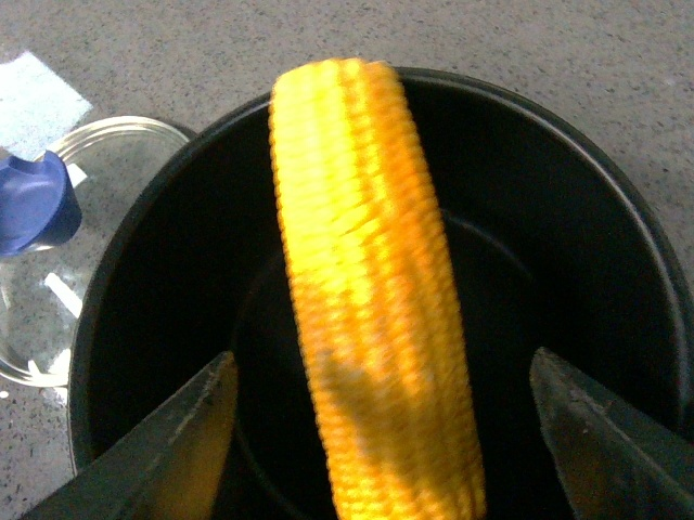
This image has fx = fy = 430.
Give the along-axis distance from the fingertip plane to the lid at <112, 156>. Roughly is fine. Tell me briefly. 19 cm ahead.
Give the along-axis distance from the fingertip plane to the pot at <560, 211>. Roughly is fine. Tell me briefly. 6 cm ahead.
Give the along-axis distance from the fingertip plane to the corn at <374, 298>. Roughly is fine. Tell me briefly. 1 cm ahead.
Check whether the end effector's approach axis comes within 3.3 cm of the pot at <560, 211>. (yes/no) no
